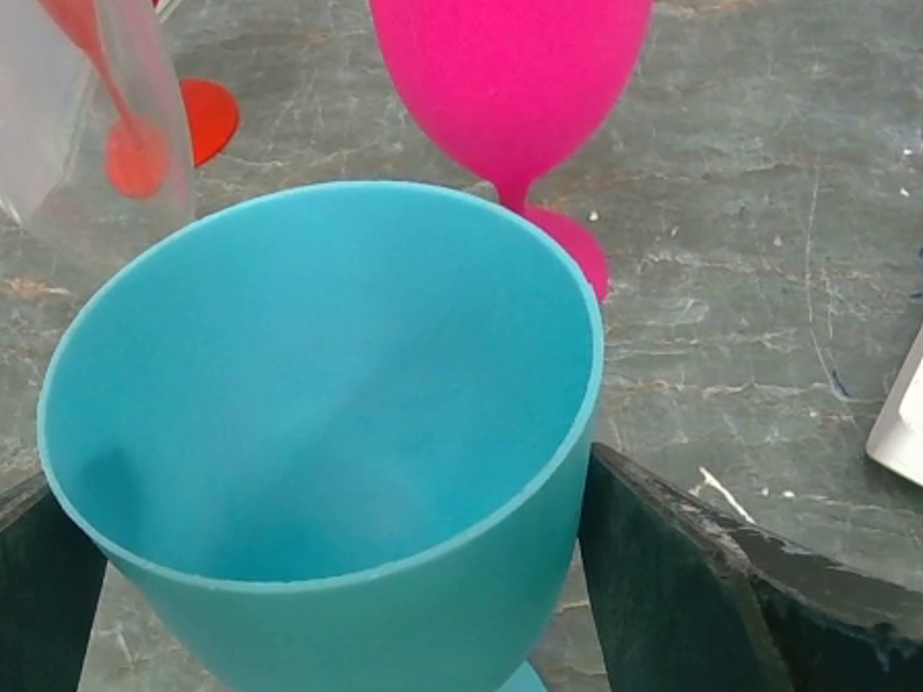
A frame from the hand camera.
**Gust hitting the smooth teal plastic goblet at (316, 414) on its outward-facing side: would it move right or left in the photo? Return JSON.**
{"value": "right"}

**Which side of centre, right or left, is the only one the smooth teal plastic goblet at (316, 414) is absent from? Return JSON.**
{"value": "right"}

